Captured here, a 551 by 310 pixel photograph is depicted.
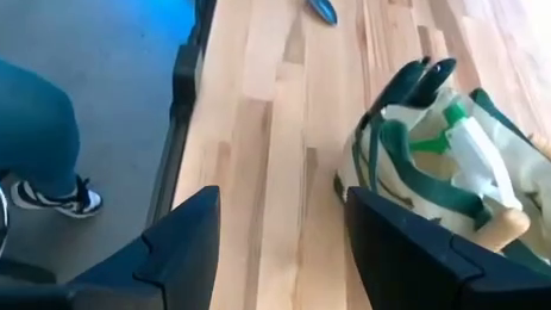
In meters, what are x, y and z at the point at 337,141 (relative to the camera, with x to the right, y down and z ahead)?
(0.075, -0.017, 0.479)

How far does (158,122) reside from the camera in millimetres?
1354

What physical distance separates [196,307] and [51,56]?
155.4cm

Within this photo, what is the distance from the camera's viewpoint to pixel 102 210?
1181mm

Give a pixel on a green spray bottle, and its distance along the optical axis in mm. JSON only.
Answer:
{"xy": [457, 146], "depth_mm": 319}

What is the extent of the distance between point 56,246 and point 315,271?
995mm

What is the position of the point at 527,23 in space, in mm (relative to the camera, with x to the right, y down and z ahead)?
(443, -232, 690)

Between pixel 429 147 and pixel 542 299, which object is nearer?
pixel 542 299

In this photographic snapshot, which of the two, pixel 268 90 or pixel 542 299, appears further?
pixel 268 90

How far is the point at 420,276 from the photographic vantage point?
72 mm

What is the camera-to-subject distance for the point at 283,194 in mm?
429

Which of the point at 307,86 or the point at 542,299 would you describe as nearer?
the point at 542,299

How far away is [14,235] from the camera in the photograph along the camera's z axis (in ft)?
3.55

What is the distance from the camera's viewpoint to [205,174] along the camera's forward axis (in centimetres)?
41.9

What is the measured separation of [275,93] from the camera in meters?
0.49

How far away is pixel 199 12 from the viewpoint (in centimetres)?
52.8

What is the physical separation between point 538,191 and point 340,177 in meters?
0.17

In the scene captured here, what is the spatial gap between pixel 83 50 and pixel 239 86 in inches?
46.34
